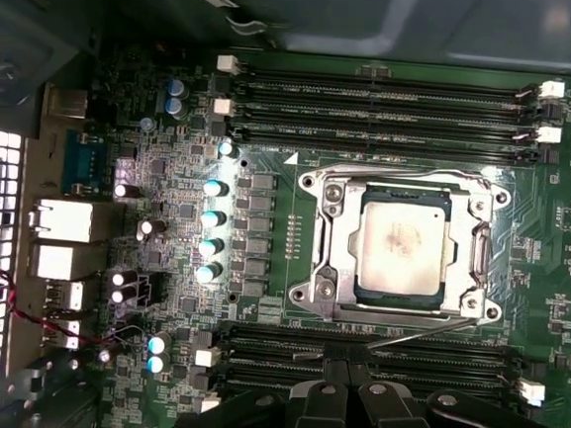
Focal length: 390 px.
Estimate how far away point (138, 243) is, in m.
0.194
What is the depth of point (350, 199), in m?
0.185
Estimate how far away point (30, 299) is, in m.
0.168
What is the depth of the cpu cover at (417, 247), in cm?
18.5
